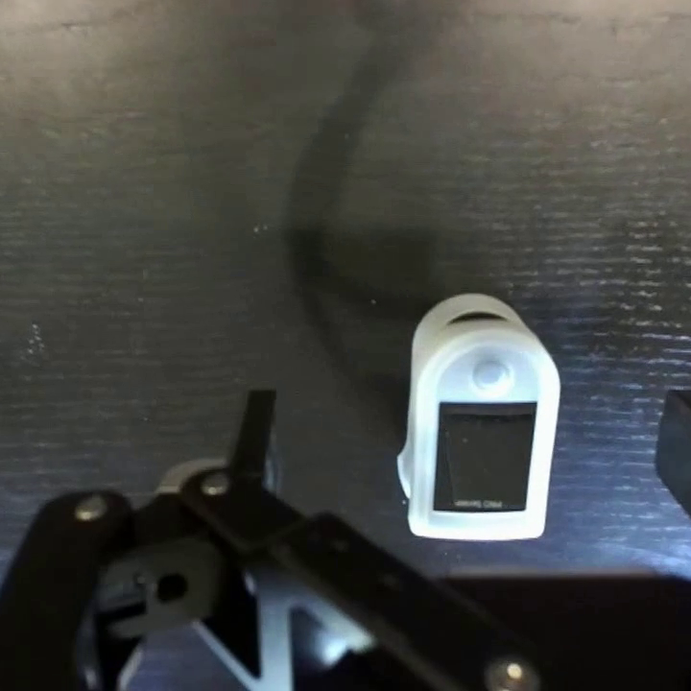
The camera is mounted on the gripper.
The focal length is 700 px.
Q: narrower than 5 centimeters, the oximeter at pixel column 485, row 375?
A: Yes.
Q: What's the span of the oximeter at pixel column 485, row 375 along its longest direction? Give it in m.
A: 0.065 meters.
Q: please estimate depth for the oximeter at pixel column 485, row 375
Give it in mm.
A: 163 millimeters.
